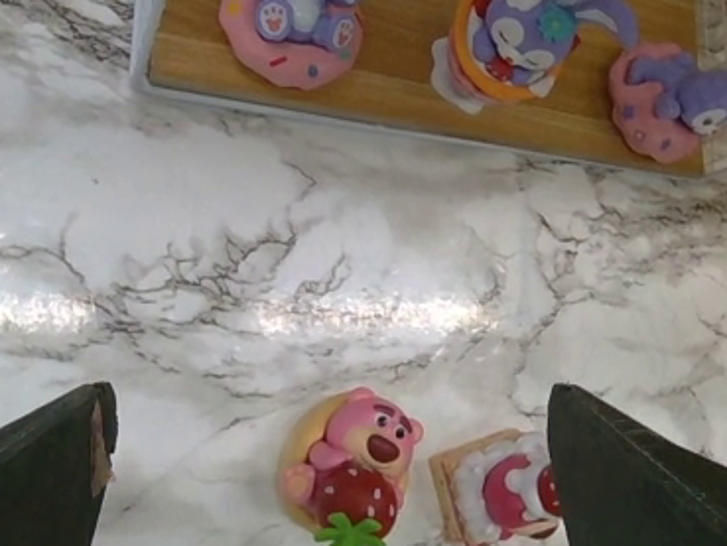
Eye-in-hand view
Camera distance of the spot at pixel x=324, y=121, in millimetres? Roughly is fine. 350 mm.
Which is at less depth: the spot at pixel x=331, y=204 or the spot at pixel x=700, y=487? The spot at pixel x=700, y=487.
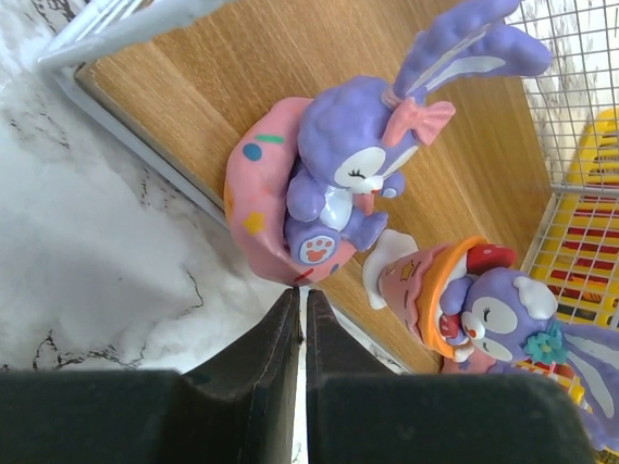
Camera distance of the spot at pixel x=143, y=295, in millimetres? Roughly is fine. 137 mm.
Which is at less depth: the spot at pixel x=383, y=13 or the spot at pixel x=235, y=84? The spot at pixel x=235, y=84.
